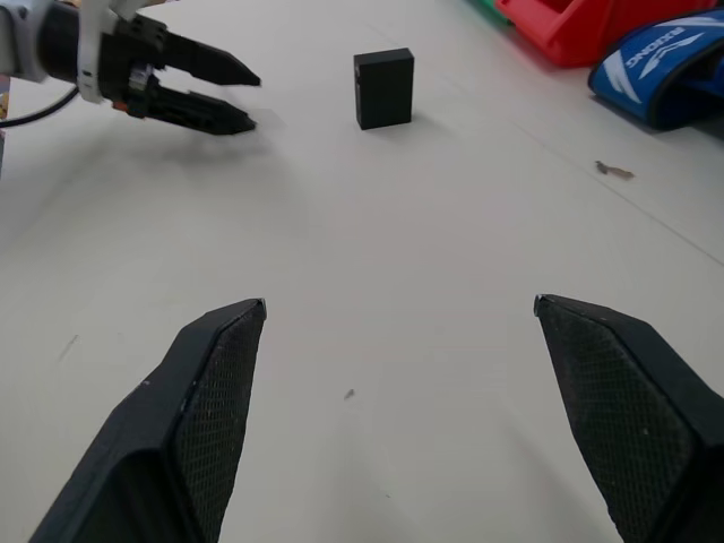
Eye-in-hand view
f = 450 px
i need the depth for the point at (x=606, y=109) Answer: 37.4 centimetres or so.
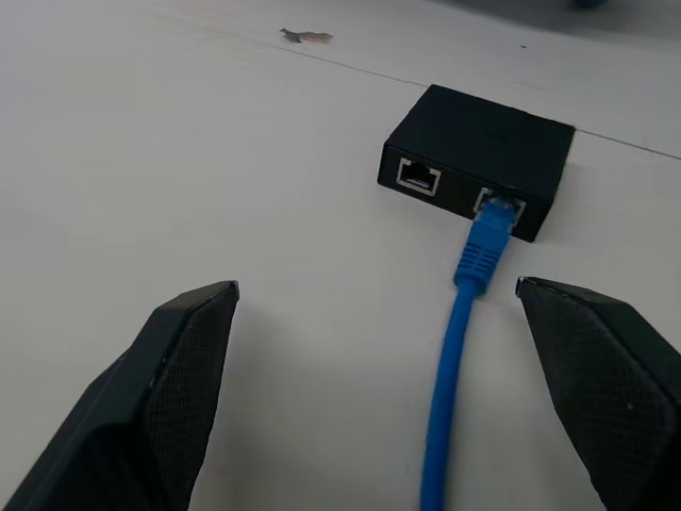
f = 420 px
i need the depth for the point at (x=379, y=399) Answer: 10.3 centimetres or so.
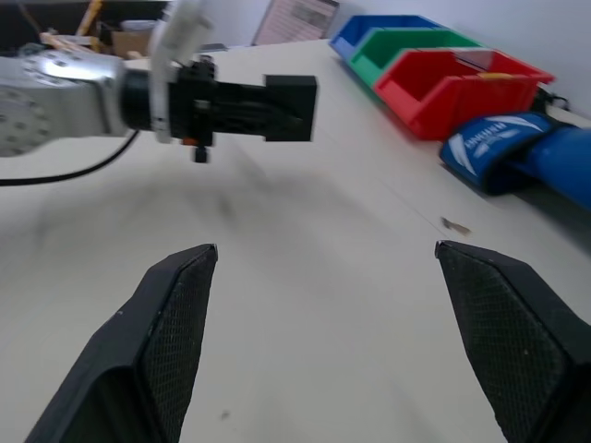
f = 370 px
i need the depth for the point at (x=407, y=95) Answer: 46.4 centimetres or so.
